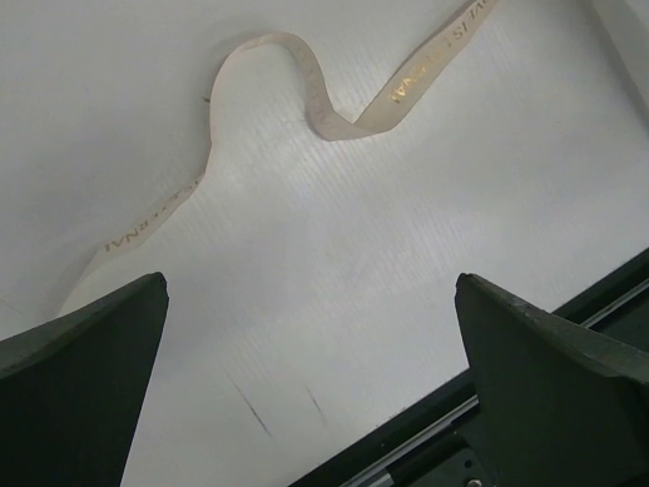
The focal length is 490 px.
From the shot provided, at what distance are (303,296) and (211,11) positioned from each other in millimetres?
201

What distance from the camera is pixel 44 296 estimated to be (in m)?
0.316

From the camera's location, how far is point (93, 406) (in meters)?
0.102

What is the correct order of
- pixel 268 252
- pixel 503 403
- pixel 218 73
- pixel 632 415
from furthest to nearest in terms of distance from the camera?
pixel 268 252 → pixel 218 73 → pixel 503 403 → pixel 632 415

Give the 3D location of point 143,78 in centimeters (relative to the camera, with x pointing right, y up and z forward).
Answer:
(-11.6, 10.6, 30.8)

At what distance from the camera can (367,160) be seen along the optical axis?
0.348m

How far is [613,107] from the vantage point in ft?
1.265

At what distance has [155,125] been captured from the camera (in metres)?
0.314

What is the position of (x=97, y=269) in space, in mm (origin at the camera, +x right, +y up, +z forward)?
(-149, -17, 319)

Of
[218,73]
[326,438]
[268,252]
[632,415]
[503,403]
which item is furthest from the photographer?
[326,438]

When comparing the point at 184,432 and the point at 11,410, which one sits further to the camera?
the point at 184,432

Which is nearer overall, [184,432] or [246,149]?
[246,149]

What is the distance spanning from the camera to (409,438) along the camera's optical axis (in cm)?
39.2

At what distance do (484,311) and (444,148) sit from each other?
0.834ft

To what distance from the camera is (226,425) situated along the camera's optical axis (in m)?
0.356

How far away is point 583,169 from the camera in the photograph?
0.388 metres

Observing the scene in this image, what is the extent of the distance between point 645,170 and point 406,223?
21.1 cm

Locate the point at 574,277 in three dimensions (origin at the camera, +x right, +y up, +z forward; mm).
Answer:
(203, -27, 401)

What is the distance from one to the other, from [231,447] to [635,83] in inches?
16.53

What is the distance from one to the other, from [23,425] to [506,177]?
0.360 meters

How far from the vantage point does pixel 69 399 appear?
3.61 inches

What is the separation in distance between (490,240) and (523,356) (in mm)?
291
